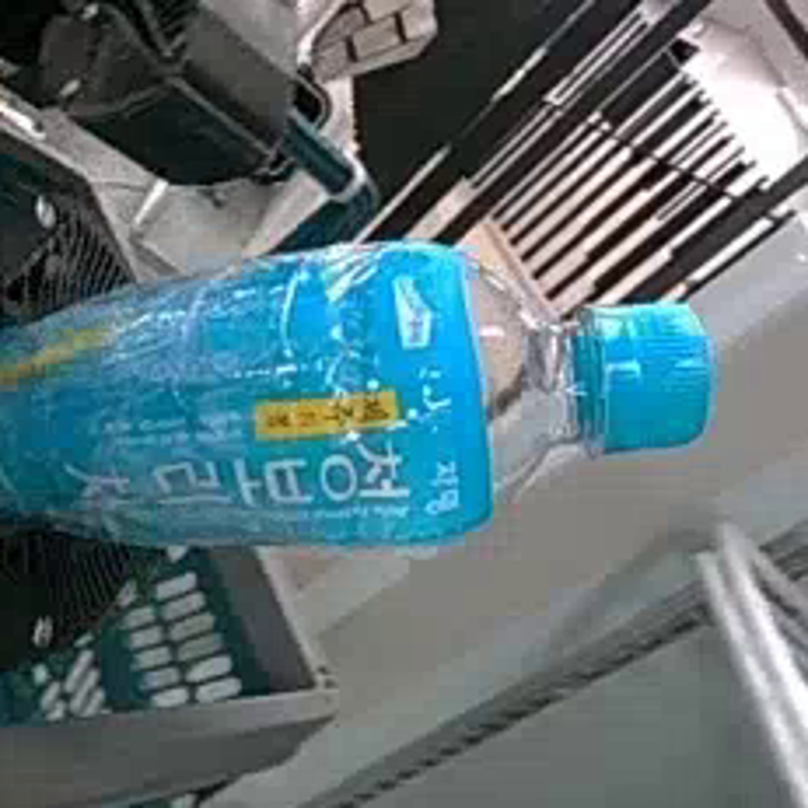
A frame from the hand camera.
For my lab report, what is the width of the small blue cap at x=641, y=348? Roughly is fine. Roughly 2cm.
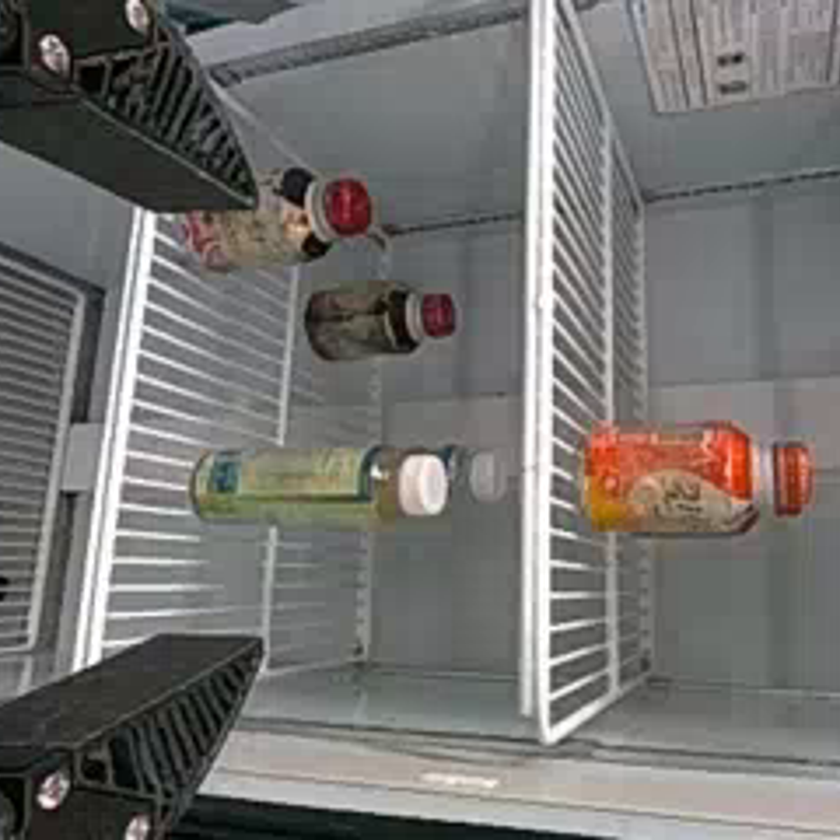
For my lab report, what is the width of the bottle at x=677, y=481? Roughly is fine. Roughly 6cm.
